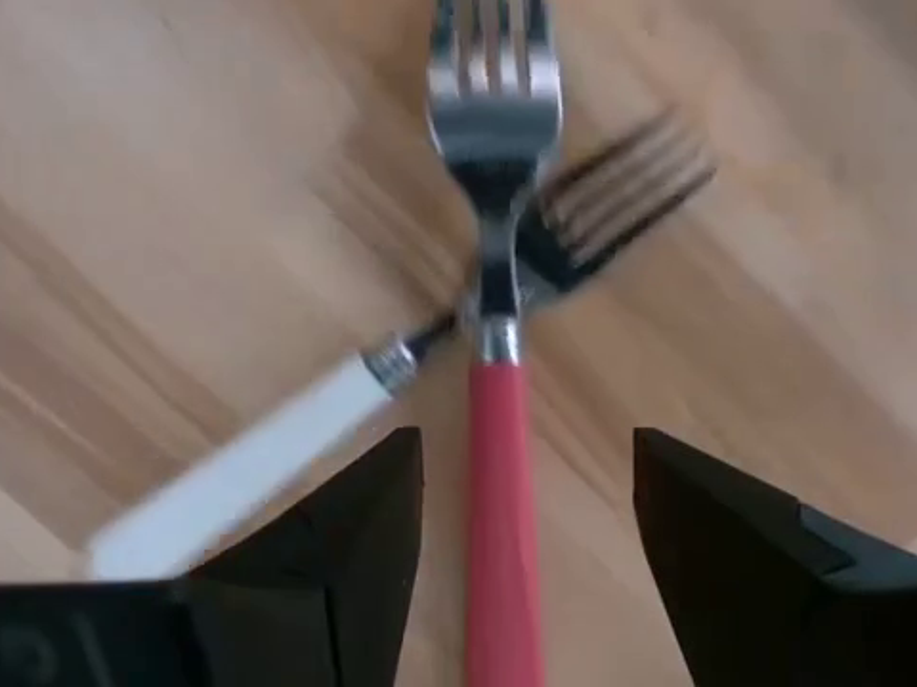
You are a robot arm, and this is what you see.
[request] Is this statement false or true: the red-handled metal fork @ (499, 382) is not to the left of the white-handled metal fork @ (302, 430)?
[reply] true
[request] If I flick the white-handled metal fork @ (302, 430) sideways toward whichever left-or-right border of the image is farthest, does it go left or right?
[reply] right
